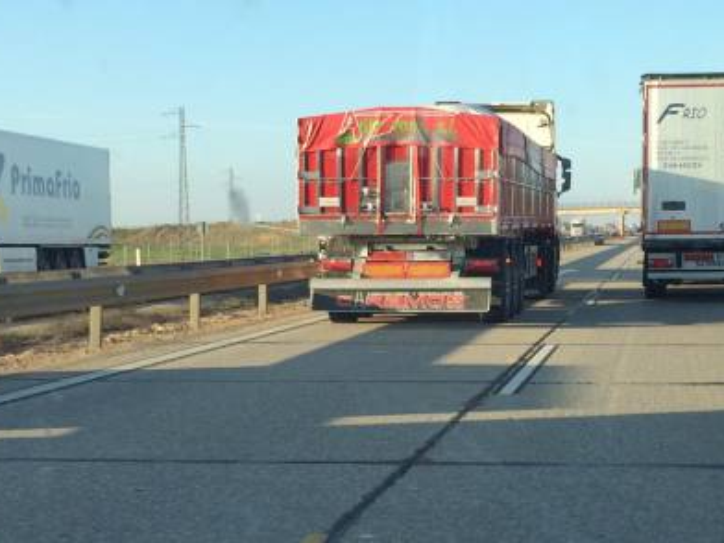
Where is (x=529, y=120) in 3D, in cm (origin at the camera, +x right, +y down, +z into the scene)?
(346, -312, 2402)

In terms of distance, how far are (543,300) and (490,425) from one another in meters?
15.4

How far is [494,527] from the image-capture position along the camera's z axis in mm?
5409

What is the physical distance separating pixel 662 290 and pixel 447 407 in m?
15.5

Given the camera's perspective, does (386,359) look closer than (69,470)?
No

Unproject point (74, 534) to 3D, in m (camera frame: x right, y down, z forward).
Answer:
(-1.32, 1.21, 5.24)

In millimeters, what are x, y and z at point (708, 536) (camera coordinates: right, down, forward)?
(1568, 1201, 5288)

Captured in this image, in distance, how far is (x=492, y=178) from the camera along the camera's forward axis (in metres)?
15.8

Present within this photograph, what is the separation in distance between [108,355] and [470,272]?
18.2 ft

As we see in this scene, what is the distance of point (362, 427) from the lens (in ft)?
26.4

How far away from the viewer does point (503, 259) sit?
16.6 meters

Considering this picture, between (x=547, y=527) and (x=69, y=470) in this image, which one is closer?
(x=547, y=527)

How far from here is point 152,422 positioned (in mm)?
8239

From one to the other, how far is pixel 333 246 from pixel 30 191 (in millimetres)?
14601

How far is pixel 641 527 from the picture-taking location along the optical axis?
17.8ft

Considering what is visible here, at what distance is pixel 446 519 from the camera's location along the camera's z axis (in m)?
5.53

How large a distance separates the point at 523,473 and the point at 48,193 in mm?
25256

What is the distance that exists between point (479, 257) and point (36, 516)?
11189 millimetres

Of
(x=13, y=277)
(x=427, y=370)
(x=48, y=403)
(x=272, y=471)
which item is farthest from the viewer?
(x=13, y=277)

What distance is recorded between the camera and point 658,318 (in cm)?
1814

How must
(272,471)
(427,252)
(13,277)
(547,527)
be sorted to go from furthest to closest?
1. (13,277)
2. (427,252)
3. (272,471)
4. (547,527)

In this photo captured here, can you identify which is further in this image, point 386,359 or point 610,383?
point 386,359

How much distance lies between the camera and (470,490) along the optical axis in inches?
242
